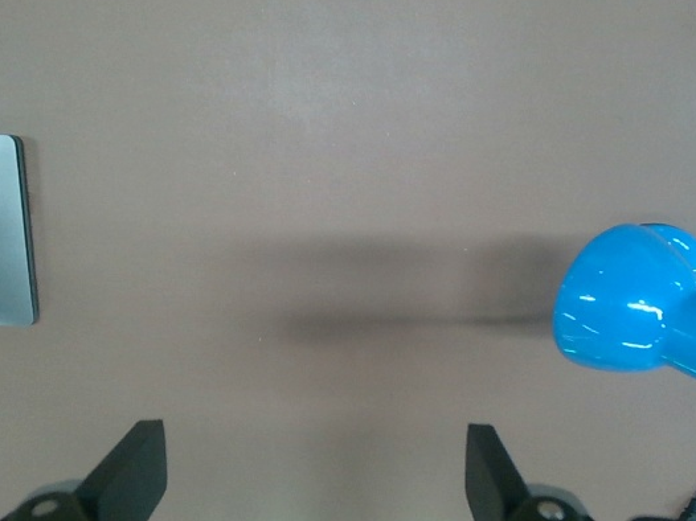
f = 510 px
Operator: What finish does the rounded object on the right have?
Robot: Glossy, with small white reflections
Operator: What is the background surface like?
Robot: A flat, greyish-beige surface
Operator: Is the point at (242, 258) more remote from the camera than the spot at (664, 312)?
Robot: Yes.
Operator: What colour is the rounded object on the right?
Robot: Bright blue
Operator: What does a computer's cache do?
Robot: It keeps frequently used data close at hand so it can be accessed faster.
